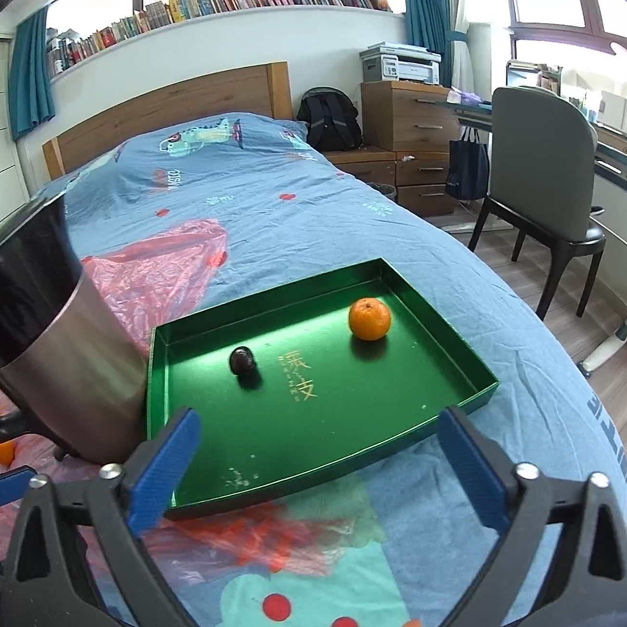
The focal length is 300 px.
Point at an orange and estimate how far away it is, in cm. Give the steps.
Pixel: (369, 319)
Edge pixels: (347, 319), (391, 319)
Span in the image = 391 - 347 = 44 px
Actual span ~ 4.4 cm
Depth = focal length * actual span / span in the image = 300 * 4.4 / 44 = 30.0 cm
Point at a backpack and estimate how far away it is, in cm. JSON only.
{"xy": [332, 120], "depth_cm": 135.1}
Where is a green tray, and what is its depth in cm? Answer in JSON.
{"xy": [307, 434], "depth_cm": 24.1}
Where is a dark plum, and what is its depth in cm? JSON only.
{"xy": [243, 361], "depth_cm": 27.9}
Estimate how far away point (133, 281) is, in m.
0.43
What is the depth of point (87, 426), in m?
0.19
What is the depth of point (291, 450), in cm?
23.1
